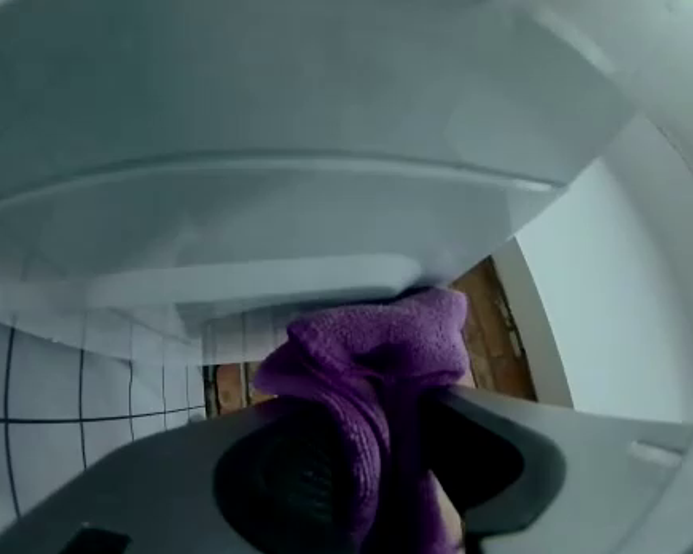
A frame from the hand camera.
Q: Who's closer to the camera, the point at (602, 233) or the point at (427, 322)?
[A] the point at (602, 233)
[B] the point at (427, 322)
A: [B]
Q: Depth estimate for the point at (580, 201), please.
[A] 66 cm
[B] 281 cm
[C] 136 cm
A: [A]
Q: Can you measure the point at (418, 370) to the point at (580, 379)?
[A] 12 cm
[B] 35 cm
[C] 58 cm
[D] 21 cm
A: [C]
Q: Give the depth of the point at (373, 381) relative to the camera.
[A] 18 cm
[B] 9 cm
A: [B]
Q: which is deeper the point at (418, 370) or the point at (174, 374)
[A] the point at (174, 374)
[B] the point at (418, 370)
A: [A]
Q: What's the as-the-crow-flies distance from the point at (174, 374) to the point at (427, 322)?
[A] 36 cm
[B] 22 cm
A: [A]
